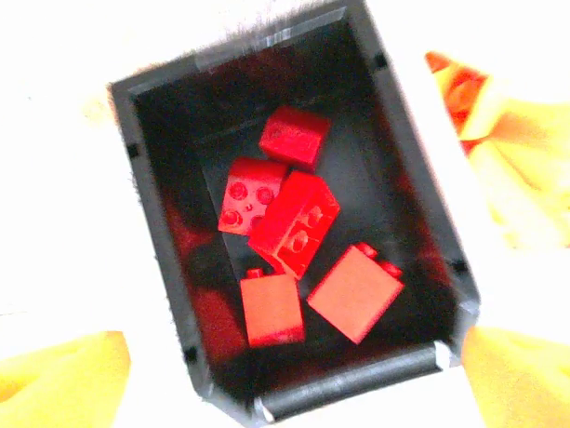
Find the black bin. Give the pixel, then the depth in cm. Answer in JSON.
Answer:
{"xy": [155, 221], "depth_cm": 15.5}

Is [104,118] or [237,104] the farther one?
[104,118]

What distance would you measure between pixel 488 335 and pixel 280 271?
133 mm

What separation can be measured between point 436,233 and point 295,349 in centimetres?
11.1

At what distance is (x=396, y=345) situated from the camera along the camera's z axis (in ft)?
0.589

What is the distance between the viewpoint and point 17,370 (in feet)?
0.236

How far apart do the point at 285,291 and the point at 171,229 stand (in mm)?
78

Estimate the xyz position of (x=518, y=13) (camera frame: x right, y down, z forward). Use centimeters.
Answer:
(13.2, -11.3, 20.1)

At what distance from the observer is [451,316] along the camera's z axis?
15.5 centimetres

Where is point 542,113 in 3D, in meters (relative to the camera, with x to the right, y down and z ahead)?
(0.127, -0.049, 0.175)

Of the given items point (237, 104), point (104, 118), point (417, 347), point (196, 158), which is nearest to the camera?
point (417, 347)

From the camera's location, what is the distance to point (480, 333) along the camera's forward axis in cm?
8.6

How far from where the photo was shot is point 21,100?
0.255 m

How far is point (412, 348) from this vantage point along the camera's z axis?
172 millimetres

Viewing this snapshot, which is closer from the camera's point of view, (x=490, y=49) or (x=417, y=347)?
(x=417, y=347)

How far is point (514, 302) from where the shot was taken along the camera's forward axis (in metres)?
0.208

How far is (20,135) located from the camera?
0.253 meters

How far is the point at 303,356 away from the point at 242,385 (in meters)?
0.043
